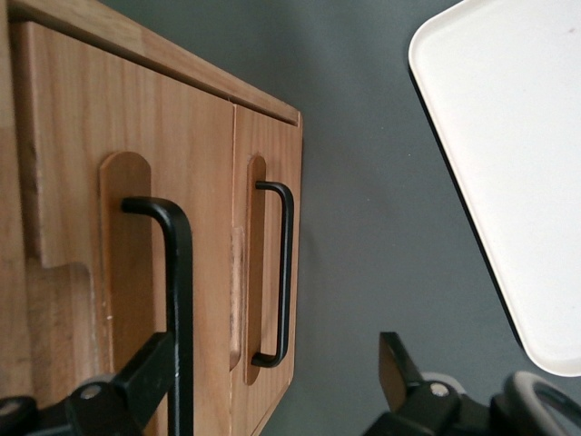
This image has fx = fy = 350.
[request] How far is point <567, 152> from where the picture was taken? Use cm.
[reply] The z-distance from the camera to point <567, 152> is 33.2 cm.
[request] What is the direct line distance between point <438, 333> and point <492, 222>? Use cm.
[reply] The vector from point <438, 333> to point <492, 222> has a length of 13.8 cm.
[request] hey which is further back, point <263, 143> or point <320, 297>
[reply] Of point <263, 143> and point <320, 297>, the more remote from the camera is point <320, 297>.
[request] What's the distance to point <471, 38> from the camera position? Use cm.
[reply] The depth at point <471, 38> is 34.6 cm.
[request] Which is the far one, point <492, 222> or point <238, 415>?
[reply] Of point <492, 222> and point <238, 415>, the one sitting further away is point <492, 222>.
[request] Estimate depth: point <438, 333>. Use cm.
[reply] From the viewpoint of this photo, point <438, 333> is 39.5 cm away.
